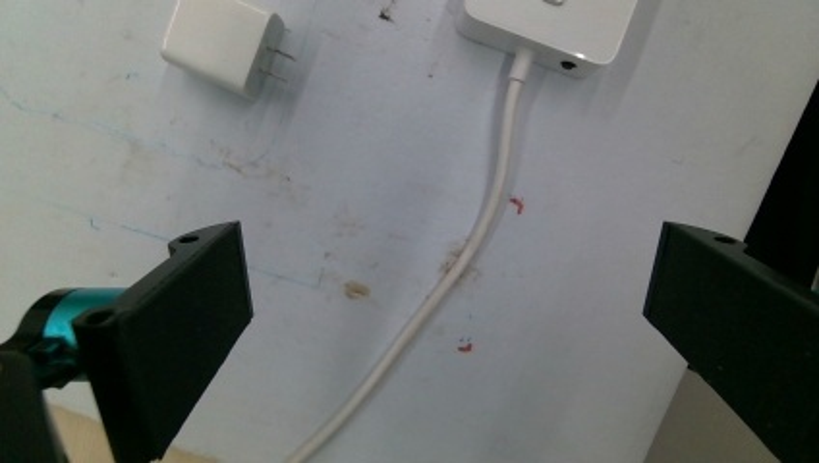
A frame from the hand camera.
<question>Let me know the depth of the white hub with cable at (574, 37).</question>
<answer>218 millimeters.</answer>
